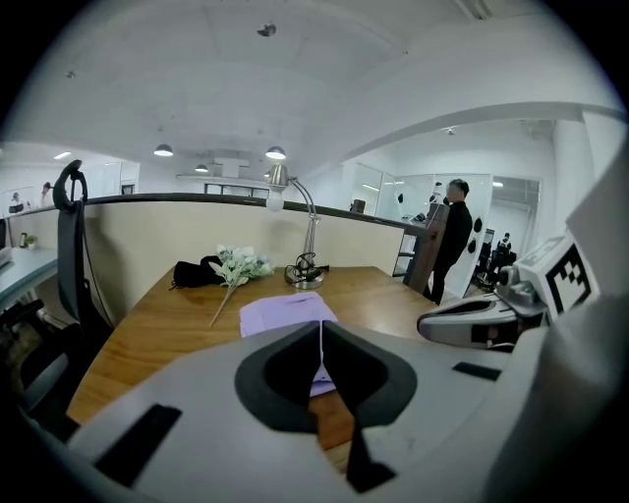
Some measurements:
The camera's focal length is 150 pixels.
Depth to the spot at x=310, y=139, please.
[A] 6.7ft
[B] 11.5ft
[C] 3.8ft
[D] 20.0ft
[B] 11.5ft

What's the depth to the spot at x=291, y=292?
[A] 4.2ft
[B] 2.6ft
[C] 1.6ft
[D] 7.0ft
[C] 1.6ft

Which object lies further away from the lens, the spot at x=346, y=137 or the spot at x=189, y=255?
[A] the spot at x=346, y=137
[B] the spot at x=189, y=255
[A] the spot at x=346, y=137

Has the spot at x=299, y=116 got more than 4ft of space between it and the camera?
[A] Yes
[B] No
[A] Yes

